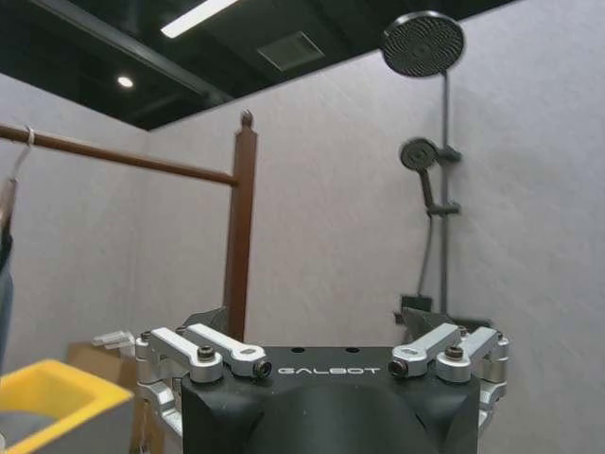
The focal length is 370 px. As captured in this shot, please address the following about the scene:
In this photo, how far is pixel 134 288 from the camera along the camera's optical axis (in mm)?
2365

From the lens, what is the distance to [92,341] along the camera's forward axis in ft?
7.204

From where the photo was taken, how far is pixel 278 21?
3680mm

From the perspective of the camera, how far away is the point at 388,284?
1.344 metres

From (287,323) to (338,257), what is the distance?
1.222ft

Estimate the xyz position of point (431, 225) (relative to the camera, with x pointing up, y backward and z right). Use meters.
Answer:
(0.011, -1.259, 0.454)

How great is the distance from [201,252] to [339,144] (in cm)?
96.3

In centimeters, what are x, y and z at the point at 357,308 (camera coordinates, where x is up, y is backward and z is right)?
(-30.4, -140.3, 22.5)

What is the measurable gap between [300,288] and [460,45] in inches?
41.24

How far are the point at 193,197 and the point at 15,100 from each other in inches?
42.12

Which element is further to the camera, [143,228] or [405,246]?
[143,228]

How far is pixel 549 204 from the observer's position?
42.62 inches

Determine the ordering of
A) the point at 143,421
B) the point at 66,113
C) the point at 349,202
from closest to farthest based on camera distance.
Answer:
the point at 349,202
the point at 143,421
the point at 66,113

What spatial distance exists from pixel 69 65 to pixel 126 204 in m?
3.685

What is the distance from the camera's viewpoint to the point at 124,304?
2370 mm

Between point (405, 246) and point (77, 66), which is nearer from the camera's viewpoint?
point (405, 246)

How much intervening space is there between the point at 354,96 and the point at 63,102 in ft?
5.588

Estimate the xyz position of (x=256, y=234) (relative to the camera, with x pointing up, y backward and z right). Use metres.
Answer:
(-0.026, -1.794, -0.202)

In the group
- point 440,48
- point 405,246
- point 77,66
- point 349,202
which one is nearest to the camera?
point 440,48

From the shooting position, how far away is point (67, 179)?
7.047 ft

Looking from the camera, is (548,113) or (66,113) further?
(66,113)

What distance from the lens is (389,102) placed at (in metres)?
1.462

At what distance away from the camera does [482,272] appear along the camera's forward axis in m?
1.163
